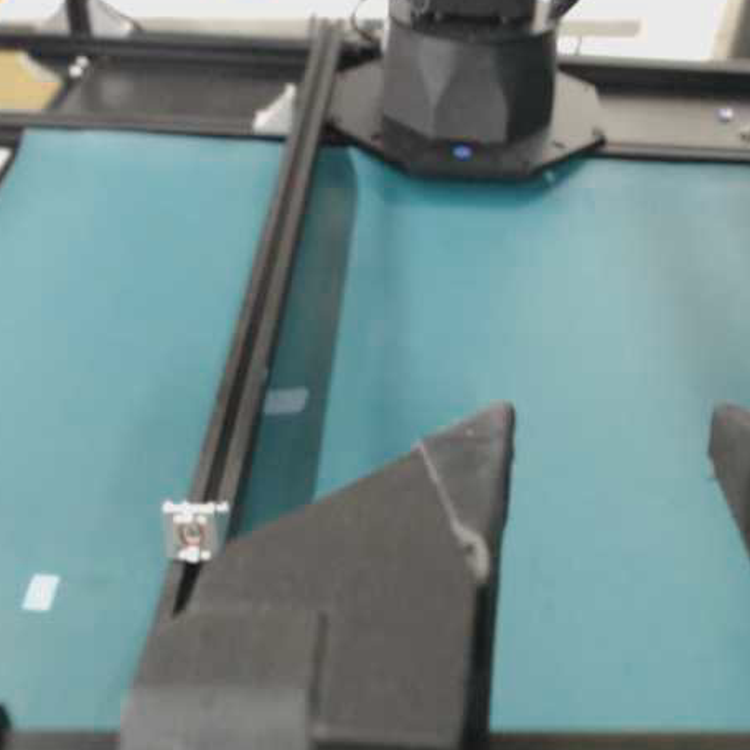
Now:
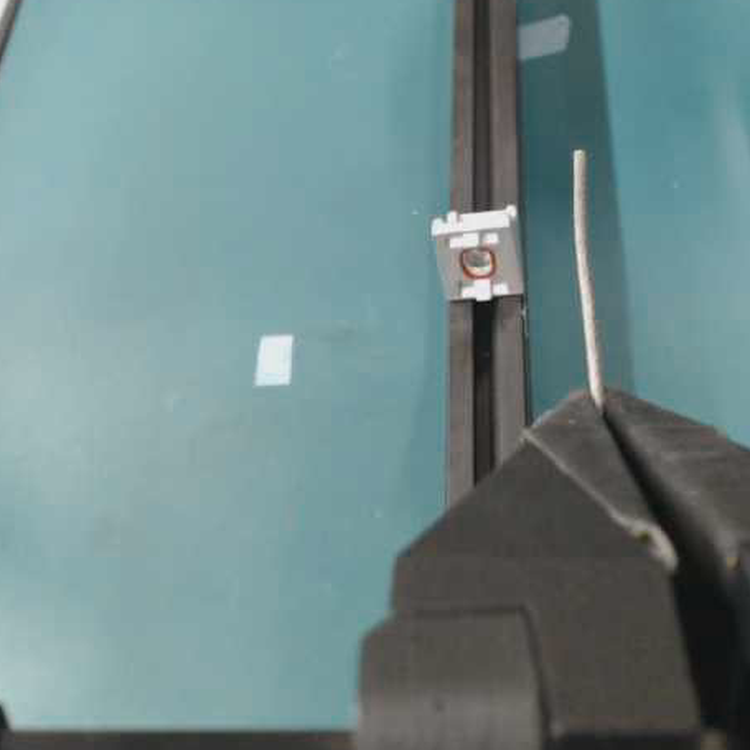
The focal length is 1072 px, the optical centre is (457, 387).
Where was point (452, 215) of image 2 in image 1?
[184, 504]
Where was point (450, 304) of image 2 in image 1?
[170, 562]
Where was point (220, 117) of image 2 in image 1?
[40, 418]
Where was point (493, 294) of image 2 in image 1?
[200, 558]
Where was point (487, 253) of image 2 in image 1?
[198, 528]
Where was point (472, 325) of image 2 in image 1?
[181, 578]
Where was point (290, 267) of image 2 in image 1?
[68, 530]
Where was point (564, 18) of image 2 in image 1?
[305, 391]
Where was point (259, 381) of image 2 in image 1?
[25, 606]
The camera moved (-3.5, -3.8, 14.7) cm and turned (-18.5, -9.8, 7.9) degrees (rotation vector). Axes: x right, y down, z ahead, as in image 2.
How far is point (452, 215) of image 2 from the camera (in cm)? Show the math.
In image 1: (184, 504)
Lens distortion: small
Corrected for the turn = (184, 504) rotated by (18.5, 9.8, -7.9) degrees = (366, 179)
Parallax in x = 366 - 452 = -86 px
Pixels from centre = 366 - 457 = -91 px
Depth = (focal length × move right - pixels from centre × move ahead) / parallax = (1072 × (-3.5) - (-91) × 14.7) / (-86) = (-3752 - (-1337.7)) / (-86) = -2414.3 / (-86) = 28.1 cm
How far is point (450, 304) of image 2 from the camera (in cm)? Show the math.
In image 1: (170, 562)
Lens distortion: small
Corrected for the turn = (170, 562) rotated by (18.5, 9.8, -7.9) degrees = (363, 237)
Parallax in x = 363 - 450 = -87 px
Pixels from centre = 363 - 457 = -94 px
Depth = (focal length × move right - pixels from centre × move ahead) / parallax = (1072 × (-3.5) - (-94) × 14.7) / (-87) = (-3752 - (-1381.8)) / (-87) = -2370.2 / (-87) = 27.2 cm
